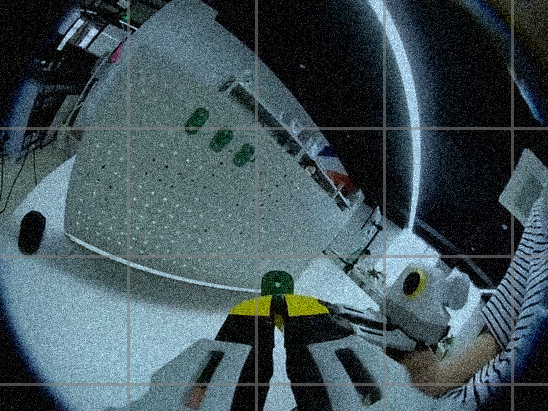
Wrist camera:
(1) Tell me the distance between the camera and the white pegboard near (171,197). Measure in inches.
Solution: 10.7 inches.
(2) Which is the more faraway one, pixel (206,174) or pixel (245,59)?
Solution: Pixel (245,59).
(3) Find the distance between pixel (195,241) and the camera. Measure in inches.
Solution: 13.4 inches.
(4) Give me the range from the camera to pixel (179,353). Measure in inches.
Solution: 7.9 inches.
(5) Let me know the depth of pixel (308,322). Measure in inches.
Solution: 2.7 inches.
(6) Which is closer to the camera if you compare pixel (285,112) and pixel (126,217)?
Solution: Pixel (126,217).
